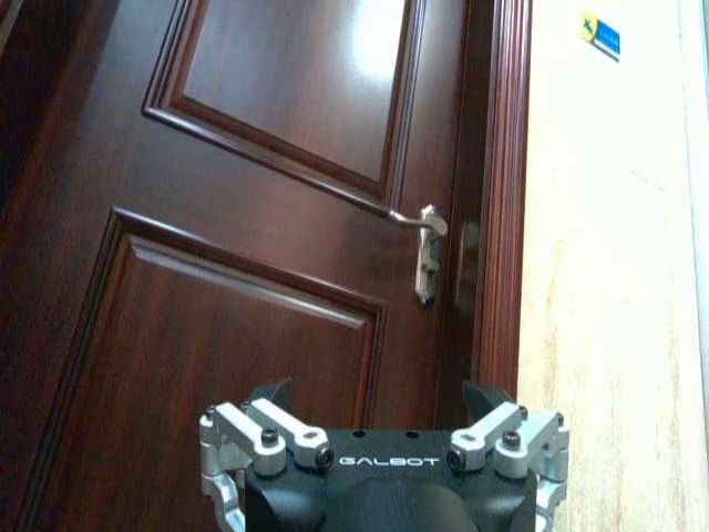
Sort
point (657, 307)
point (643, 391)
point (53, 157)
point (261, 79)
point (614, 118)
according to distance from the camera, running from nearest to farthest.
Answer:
point (53, 157)
point (261, 79)
point (643, 391)
point (657, 307)
point (614, 118)

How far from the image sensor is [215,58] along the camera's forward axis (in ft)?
2.05

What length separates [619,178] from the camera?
78.6 centimetres

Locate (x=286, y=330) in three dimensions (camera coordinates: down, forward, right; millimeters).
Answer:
(77, 594, -122)

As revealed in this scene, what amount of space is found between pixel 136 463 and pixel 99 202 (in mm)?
291

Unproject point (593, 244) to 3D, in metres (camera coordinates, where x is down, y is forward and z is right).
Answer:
(-0.037, 0.721, 0.471)

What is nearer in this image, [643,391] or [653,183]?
[643,391]

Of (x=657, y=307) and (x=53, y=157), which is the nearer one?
(x=53, y=157)

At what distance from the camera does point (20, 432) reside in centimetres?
45.9

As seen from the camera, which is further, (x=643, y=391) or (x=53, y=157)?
(x=643, y=391)

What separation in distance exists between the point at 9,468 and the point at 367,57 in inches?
29.38

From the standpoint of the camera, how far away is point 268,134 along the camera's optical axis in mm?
637

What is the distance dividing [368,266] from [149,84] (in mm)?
430

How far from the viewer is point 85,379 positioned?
19.34 inches

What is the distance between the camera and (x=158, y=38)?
598mm

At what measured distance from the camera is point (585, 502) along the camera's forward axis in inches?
23.90

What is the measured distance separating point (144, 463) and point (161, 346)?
123 mm

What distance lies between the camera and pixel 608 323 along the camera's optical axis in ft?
2.29

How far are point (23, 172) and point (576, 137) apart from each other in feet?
3.19

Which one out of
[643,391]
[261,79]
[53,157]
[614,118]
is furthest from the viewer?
[614,118]

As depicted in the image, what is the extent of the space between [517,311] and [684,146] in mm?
679

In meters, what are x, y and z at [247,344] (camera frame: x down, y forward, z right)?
(0.090, 0.570, -0.179)

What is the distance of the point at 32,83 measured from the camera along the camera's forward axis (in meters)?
0.49
